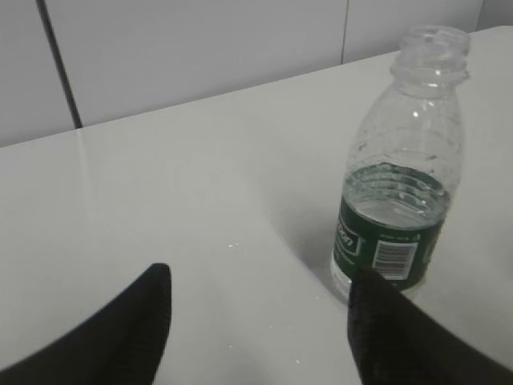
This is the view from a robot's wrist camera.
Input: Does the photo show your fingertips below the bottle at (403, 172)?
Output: Yes.
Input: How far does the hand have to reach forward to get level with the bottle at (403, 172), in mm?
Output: Around 92mm.
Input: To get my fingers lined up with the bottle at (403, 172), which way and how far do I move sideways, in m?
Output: 0.073m right.
